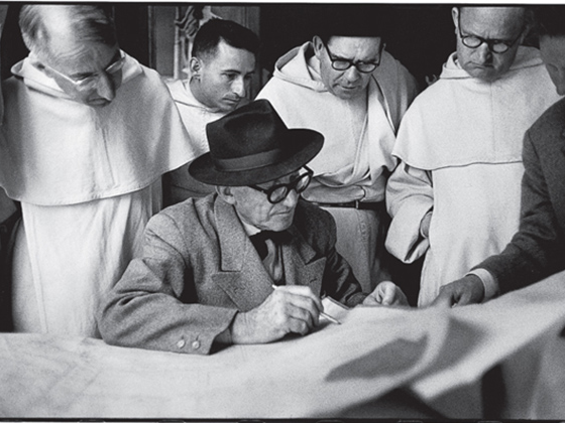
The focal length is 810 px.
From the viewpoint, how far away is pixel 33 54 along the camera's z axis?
2.41 meters

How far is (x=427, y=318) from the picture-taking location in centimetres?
238

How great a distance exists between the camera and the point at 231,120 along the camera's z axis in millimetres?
2337

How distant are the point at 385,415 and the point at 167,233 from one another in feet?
2.71

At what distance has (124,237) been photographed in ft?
7.98

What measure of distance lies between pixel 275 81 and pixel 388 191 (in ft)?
1.59

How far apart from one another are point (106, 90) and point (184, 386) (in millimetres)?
908

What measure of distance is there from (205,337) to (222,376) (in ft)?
0.40

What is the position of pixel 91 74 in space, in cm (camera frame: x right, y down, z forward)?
(-57, -41, 241)

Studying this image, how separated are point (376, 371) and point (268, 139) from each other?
0.73 m

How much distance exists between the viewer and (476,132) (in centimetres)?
246

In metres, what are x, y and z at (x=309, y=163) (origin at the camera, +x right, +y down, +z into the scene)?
(0.08, -0.14, 2.43)

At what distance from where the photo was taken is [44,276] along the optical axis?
2.44 m

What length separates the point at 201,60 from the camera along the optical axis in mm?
2412

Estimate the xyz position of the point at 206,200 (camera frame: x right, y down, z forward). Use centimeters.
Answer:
(-22, -3, 239)

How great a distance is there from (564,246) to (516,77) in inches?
21.0

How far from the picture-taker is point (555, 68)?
2427mm

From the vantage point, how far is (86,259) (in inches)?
95.9
